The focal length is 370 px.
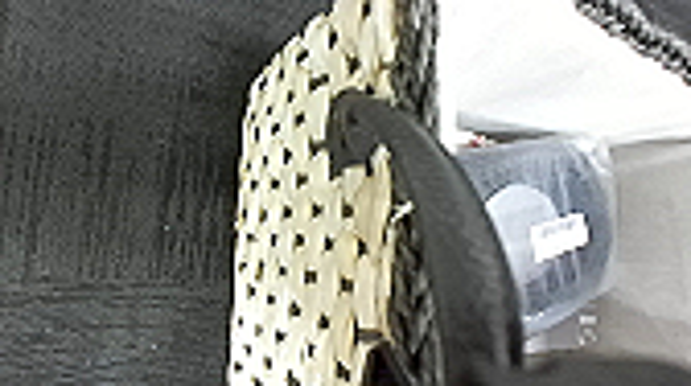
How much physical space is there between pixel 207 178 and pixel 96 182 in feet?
0.399

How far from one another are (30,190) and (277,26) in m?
0.358

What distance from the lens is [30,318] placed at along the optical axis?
1.298 feet

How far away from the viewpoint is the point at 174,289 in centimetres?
46.4

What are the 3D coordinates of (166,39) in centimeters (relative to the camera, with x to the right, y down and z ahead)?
(-21.2, -20.0, 44.7)

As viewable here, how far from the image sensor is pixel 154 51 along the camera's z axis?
44.1cm

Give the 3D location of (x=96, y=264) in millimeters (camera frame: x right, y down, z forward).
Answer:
(-281, 71, 423)

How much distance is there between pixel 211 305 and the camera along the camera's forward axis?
48.6 cm

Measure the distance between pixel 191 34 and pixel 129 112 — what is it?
12.5 cm

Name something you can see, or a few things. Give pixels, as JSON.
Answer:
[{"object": "black loop handle", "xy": [433, 227]}, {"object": "woven side wall", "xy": [310, 236]}]

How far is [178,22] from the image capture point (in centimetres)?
45.3

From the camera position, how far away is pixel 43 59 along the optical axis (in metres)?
0.391

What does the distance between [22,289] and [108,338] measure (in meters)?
0.104

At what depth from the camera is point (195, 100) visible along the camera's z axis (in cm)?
46.5

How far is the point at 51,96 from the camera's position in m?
0.396
